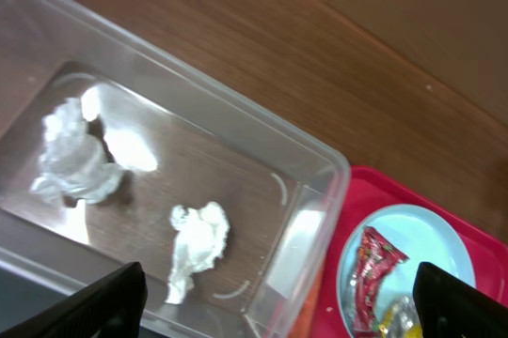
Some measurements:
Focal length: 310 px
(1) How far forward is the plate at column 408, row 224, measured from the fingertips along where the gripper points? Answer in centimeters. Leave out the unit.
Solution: 24.0
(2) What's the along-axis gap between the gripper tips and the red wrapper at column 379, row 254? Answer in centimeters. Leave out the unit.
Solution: 19.6
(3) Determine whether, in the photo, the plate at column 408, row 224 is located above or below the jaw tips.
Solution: above
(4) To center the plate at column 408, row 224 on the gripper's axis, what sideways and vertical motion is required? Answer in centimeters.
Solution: right 15.7, down 15.6
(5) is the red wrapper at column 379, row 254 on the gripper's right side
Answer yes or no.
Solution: yes
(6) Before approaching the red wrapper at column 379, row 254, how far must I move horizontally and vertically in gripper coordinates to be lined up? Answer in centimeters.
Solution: right 11.0, down 16.5
